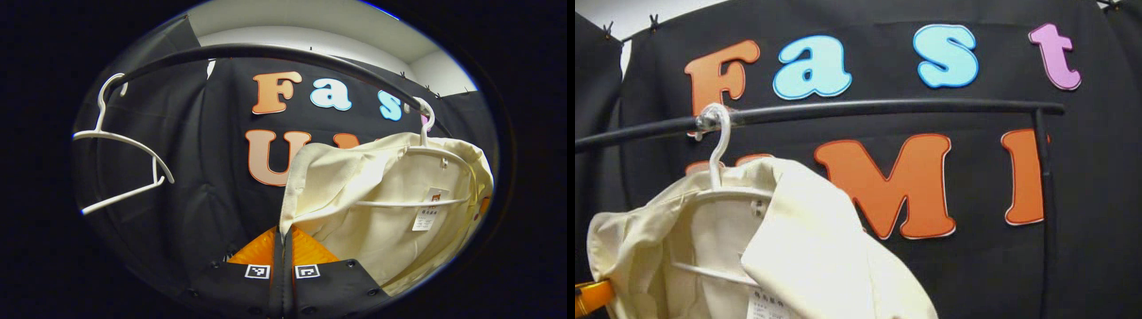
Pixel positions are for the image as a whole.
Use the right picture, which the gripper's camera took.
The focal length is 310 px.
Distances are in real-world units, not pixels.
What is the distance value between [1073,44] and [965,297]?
1.115 metres

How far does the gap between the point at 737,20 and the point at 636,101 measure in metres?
0.521

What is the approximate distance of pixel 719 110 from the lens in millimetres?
279

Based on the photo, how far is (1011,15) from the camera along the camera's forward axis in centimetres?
90.2

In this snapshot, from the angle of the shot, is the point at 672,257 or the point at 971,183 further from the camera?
the point at 971,183

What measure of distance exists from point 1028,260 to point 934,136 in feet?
1.678

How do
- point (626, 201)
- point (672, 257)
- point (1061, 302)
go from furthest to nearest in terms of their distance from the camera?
point (626, 201) > point (1061, 302) > point (672, 257)

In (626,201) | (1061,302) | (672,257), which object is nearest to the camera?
(672,257)

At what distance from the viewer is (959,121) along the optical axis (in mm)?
822

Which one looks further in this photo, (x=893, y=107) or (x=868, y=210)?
(x=868, y=210)

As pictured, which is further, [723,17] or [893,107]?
[723,17]

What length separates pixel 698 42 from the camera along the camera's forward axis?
941 millimetres

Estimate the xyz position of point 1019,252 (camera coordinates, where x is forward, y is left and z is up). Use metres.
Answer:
(0.761, -0.476, -0.303)

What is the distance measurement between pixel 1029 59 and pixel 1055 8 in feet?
1.278

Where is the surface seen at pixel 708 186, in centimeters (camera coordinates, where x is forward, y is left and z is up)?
(28.1, 15.4, -2.8)

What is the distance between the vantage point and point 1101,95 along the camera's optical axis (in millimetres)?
829

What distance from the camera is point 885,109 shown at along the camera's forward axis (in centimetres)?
32.9

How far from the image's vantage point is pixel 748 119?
0.971ft

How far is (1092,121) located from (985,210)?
57.1 centimetres

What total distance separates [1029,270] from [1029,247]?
0.287 ft

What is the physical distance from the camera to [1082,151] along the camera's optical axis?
2.661ft

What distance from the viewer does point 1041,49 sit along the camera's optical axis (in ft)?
2.862

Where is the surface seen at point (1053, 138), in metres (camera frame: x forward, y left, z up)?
(0.826, -0.627, 0.094)
